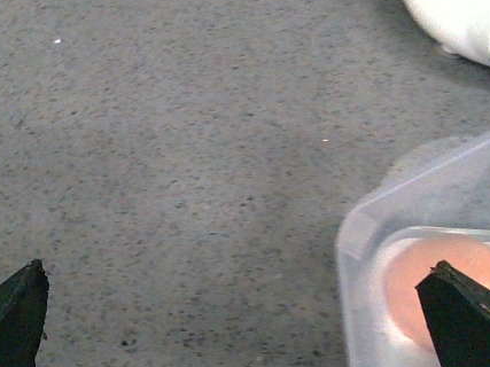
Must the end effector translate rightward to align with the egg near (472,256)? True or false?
true
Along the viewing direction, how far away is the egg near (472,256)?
15.1 cm
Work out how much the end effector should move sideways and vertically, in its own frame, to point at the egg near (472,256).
8.4 cm right, 2.7 cm down
